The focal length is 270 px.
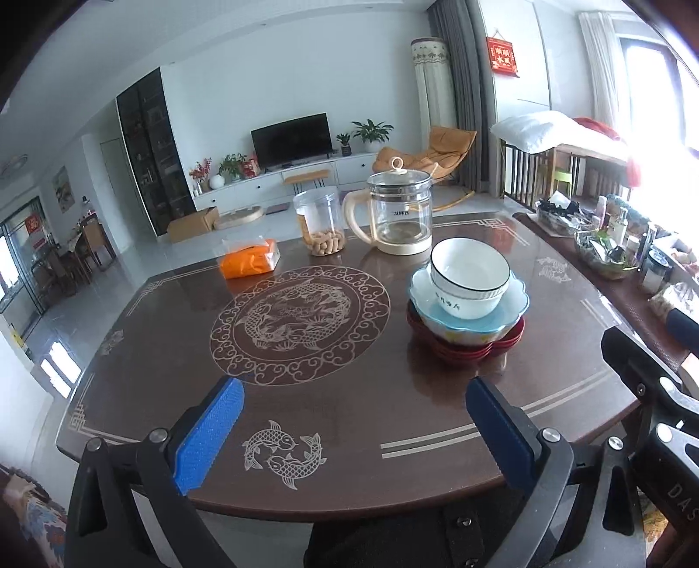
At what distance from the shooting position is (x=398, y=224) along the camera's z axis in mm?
598

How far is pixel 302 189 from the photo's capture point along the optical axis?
276.0 centimetres

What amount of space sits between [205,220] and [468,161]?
2843mm

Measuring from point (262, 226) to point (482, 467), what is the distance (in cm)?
258.2

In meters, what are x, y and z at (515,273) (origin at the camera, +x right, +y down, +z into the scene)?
(0.351, -0.059, 0.504)

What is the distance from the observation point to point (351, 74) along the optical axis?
214.0 cm

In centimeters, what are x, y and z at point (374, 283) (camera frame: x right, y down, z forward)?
(4.2, -3.5, 54.9)

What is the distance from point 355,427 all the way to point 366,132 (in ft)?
9.64

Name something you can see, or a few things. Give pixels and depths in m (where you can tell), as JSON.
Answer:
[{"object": "snack jar", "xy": [320, 225], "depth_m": 0.638}, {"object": "table", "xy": [175, 350], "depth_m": 0.469}, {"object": "round dragon medallion", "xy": [299, 326], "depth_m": 0.479}, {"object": "glass kettle", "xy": [400, 214]}]

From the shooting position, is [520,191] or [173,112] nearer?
[520,191]

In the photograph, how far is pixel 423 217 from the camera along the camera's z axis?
0.59m

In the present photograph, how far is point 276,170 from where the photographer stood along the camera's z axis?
265.9 centimetres

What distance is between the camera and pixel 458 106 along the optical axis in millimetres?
2028

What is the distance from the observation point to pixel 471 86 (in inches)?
67.91

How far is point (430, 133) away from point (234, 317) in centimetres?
257.3

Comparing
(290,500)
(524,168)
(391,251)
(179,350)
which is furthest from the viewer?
(524,168)

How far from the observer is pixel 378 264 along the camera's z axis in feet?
1.97
